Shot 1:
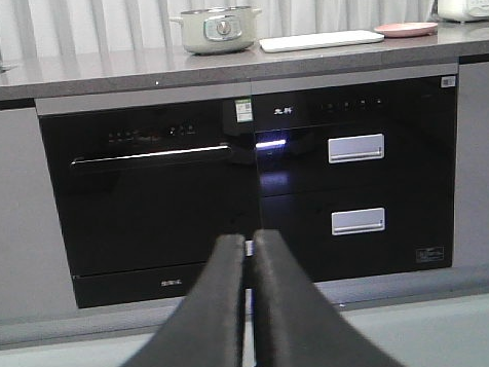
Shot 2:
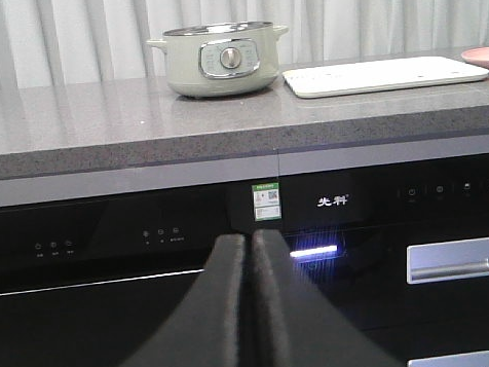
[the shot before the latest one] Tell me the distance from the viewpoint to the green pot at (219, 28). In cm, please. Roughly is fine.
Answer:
152 cm from the camera.
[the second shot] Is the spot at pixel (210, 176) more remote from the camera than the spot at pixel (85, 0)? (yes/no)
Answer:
No.
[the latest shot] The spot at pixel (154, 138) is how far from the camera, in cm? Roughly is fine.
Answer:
I'd estimate 80 cm.
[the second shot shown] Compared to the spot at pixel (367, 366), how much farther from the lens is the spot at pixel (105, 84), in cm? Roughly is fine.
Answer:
The spot at pixel (105, 84) is 124 cm farther back.
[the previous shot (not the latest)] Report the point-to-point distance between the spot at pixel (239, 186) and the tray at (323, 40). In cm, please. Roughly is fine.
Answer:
About 57 cm, straight-line.
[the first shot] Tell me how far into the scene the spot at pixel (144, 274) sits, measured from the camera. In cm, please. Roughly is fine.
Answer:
160 cm from the camera.
